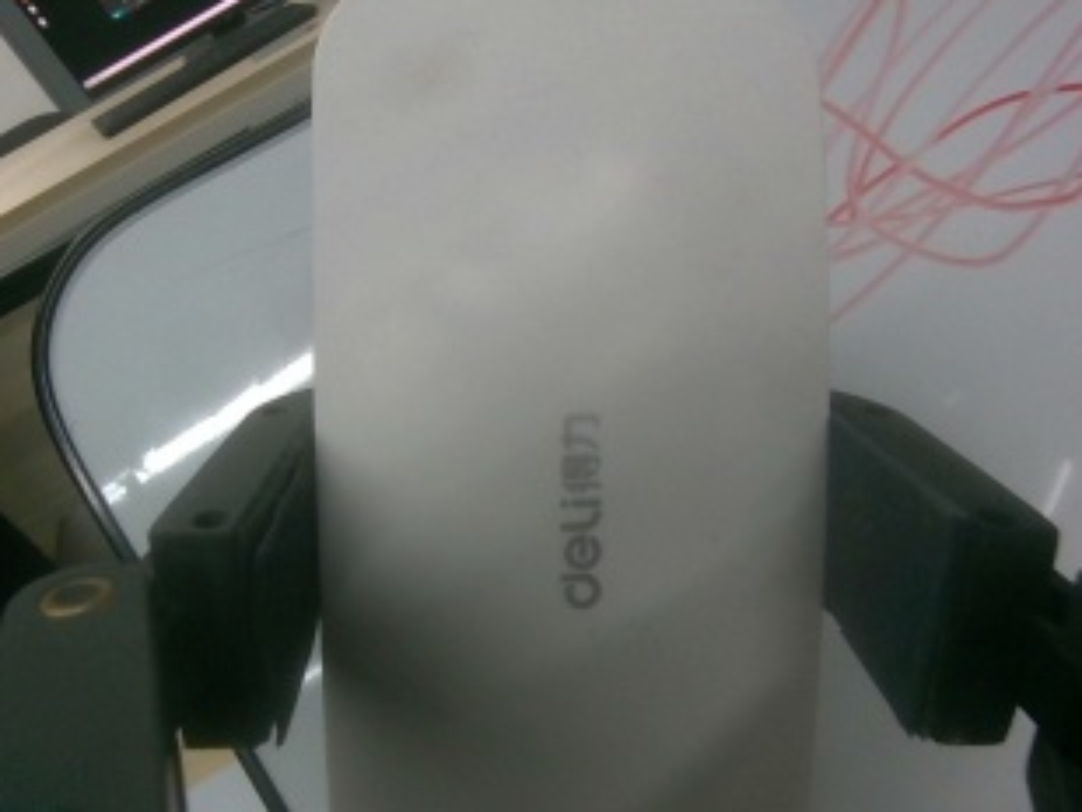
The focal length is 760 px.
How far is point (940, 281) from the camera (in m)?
0.149
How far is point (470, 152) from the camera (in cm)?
9.1
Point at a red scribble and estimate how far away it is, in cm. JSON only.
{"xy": [1017, 131], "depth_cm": 15.0}
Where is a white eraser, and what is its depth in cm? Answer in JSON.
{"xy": [565, 393], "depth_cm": 8.9}
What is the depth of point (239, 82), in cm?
122.6
